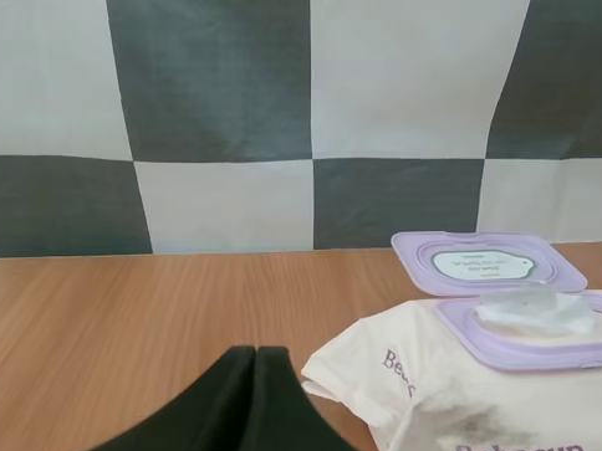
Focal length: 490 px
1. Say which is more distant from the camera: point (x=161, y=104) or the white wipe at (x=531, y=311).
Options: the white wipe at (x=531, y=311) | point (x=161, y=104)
point (x=161, y=104)
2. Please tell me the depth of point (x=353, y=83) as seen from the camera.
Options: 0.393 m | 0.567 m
0.393 m
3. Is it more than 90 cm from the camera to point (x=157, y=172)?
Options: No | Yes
No
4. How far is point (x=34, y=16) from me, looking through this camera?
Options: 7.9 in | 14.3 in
14.3 in
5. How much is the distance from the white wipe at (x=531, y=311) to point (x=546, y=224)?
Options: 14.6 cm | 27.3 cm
27.3 cm
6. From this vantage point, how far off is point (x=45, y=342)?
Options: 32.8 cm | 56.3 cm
32.8 cm
